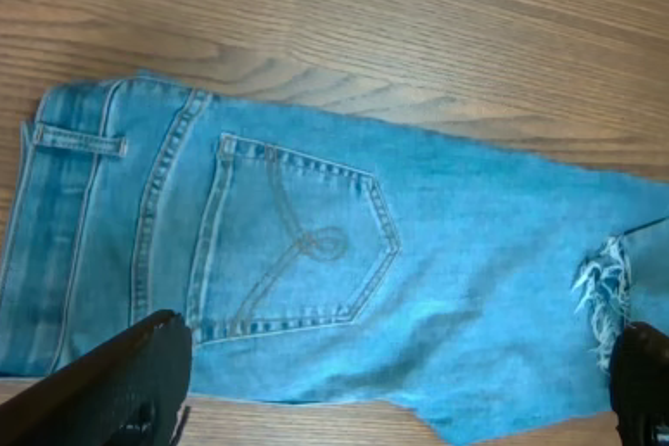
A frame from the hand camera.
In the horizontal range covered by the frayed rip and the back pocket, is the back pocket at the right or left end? left
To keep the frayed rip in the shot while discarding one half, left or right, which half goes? left
